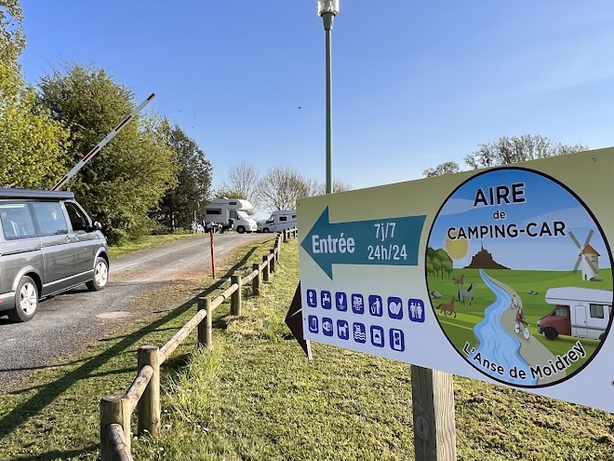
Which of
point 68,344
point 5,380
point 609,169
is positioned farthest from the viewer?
point 68,344

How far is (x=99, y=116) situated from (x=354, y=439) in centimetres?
2030

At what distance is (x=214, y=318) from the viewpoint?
660 cm

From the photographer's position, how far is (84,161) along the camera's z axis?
45.0 feet

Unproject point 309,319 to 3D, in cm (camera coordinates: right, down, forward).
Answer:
(1, 47, 247)

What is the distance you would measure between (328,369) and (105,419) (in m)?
2.66

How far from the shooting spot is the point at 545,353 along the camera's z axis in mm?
1538

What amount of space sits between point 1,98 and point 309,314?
47.0 ft

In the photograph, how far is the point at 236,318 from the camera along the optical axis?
6.48 m

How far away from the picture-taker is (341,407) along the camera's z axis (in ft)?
12.6

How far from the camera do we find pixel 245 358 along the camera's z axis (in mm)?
4978

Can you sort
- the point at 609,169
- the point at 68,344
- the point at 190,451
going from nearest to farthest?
the point at 609,169 → the point at 190,451 → the point at 68,344

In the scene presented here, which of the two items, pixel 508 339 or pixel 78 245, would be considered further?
pixel 78 245

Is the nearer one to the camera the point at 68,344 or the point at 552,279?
the point at 552,279

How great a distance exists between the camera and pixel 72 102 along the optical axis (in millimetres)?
19870

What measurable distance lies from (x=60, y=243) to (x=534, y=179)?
302 inches

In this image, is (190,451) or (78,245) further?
(78,245)

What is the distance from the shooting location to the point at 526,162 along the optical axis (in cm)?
160

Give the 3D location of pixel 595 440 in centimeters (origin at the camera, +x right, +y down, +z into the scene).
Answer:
(201, 146, 345)

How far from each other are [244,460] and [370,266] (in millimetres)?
1729

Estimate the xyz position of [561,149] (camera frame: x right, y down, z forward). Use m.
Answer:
(24.54, -7.83, 47.90)

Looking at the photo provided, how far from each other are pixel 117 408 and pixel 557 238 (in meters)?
2.15

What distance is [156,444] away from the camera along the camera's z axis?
10.1 feet
